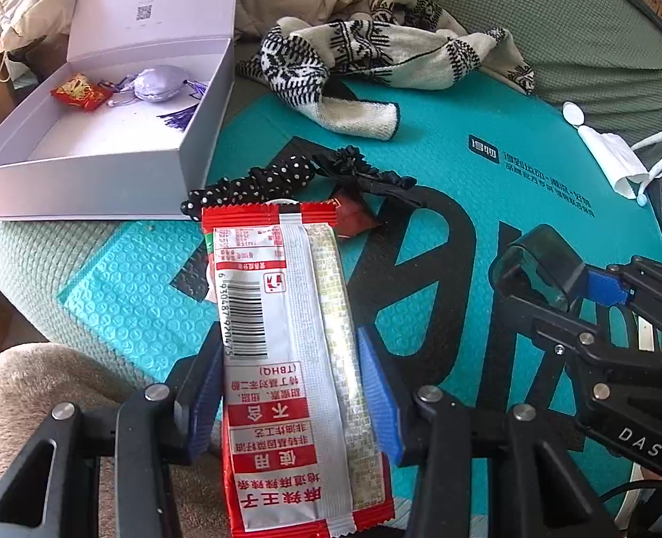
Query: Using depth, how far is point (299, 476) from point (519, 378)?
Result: Straight line: 168mm.
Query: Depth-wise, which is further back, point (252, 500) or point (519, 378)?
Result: Point (519, 378) is further.
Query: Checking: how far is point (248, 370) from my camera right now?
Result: Approximately 108mm.
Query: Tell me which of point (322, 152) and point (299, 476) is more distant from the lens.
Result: The farther one is point (322, 152).
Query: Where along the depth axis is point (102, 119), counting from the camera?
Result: Estimated at 265mm.
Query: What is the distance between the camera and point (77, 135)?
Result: 248mm.
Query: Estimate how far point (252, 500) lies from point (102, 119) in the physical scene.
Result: About 370mm, straight-line.
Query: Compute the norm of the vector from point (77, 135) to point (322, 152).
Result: Roughly 261mm in a straight line.
